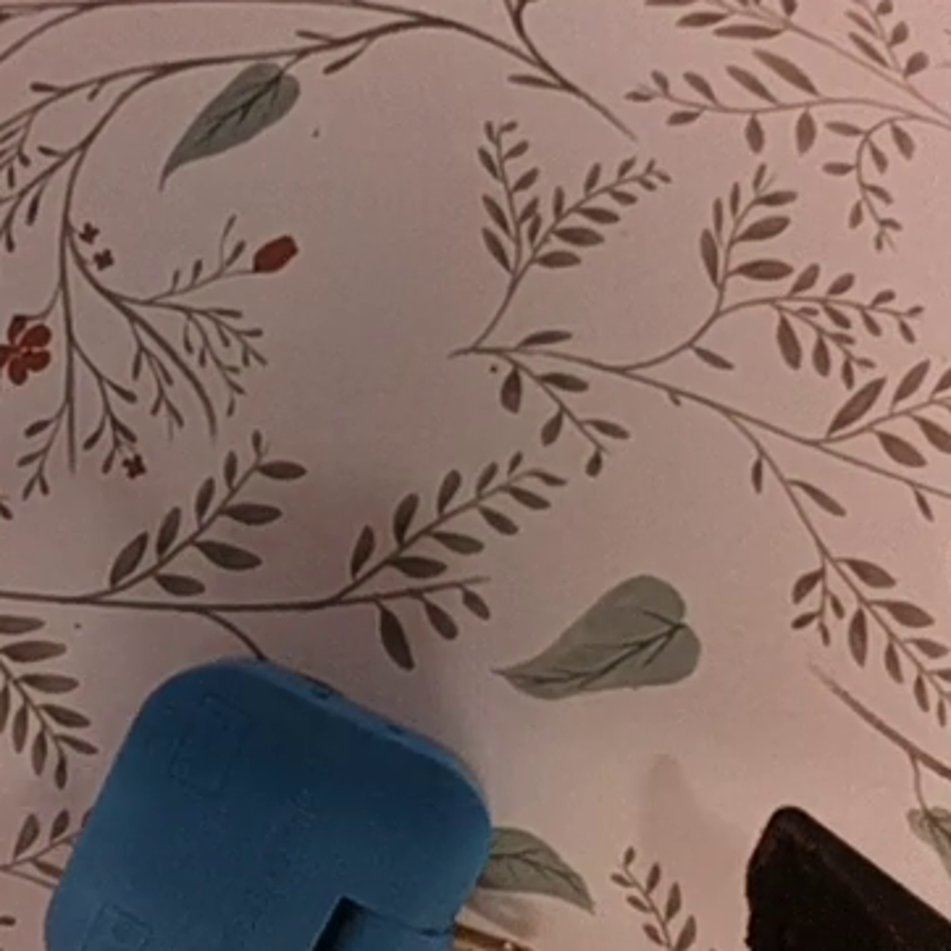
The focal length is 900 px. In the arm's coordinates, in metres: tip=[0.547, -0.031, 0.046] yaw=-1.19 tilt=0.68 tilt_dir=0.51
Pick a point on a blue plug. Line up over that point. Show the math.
Blue plug: at (279, 855)
Going straight down, the gripper lands at: (384, 830)
Gap right in the picture: about -0.015 m
Gap up in the picture: about -0.005 m
Picture right, in the arm's axes = (cos(yaw), sin(yaw)) = (cos(-1.19), sin(-1.19)) = (0.372, -0.928)
Picture up, in the arm's axes = (-sin(yaw), cos(yaw)) = (0.928, 0.372)
Move = gap right * picture right + gap up * picture up = -0.015 * (0.372, -0.928) + (-0.005) * (0.928, 0.372) = (-0.010, 0.012) m
Goal = tip + move = (0.547, -0.031) + (-0.010, 0.012) = (0.537, -0.019) m
Distance to move = sqrt((-0.010)^2 + 0.012^2) = 0.016 m
Lined up already (within 0.02 m)? 0.016 < 0.02, so yes
